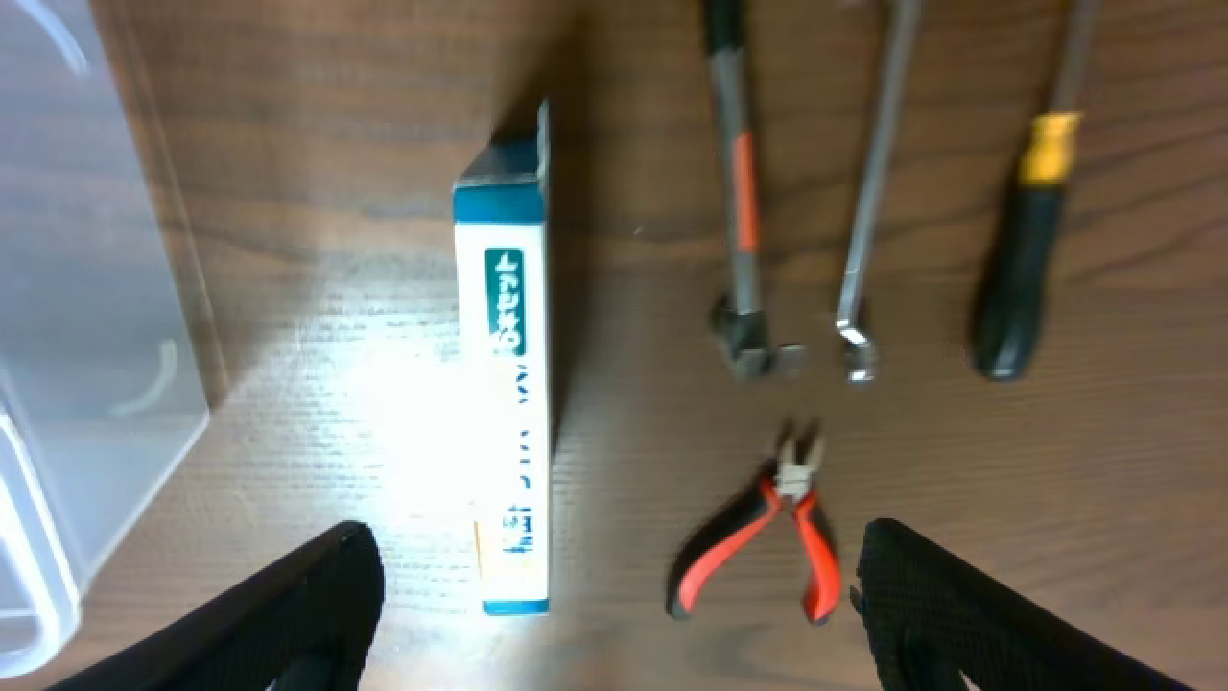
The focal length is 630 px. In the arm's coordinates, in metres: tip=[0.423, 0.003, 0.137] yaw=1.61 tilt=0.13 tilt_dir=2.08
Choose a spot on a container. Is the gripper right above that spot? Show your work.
Container: at (104, 411)
Spot straight below the gripper: (566, 294)
Offset right in the image ≈ -0.176 m
Offset up in the image ≈ -0.044 m
Image right, in the arm's axes = (cos(yaw), sin(yaw)) = (cos(1.61), sin(1.61)) = (-0.039, 0.999)
Image up, in the arm's axes = (-sin(yaw), cos(yaw)) = (-0.999, -0.039)
Move = offset right · image right + offset up · image up = -0.176 · (-0.039, 0.999) + (-0.044) · (-0.999, -0.039) = (0.051, -0.174) m
Target = tip + move = (0.423, 0.003) + (0.051, -0.174) = (0.474, -0.171) m
Distance to move = √(0.051² + (-0.174)²) = 0.181 m
Lined up (within 0.02 m)? 0.181 ≥ 0.02, so no
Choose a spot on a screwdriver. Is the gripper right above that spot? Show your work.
Screwdriver: at (1012, 288)
Spot straight below the gripper: (566, 294)
Offset right in the image ≈ 0.162 m
Offset up in the image ≈ 0.004 m
Image right, in the arm's axes = (cos(yaw), sin(yaw)) = (cos(1.61), sin(1.61)) = (-0.039, 0.999)
Image up, in the arm's axes = (-sin(yaw), cos(yaw)) = (-0.999, -0.039)
Move = offset right · image right + offset up · image up = 0.162 · (-0.039, 0.999) + 0.004 · (-0.999, -0.039) = (-0.010, 0.162) m
Target = tip + move = (0.423, 0.003) + (-0.010, 0.162) = (0.413, 0.165) m
Distance to move = √((-0.010)² + 0.162²) = 0.162 m
Lined up (within 0.02 m)? 0.162 ≥ 0.02, so no
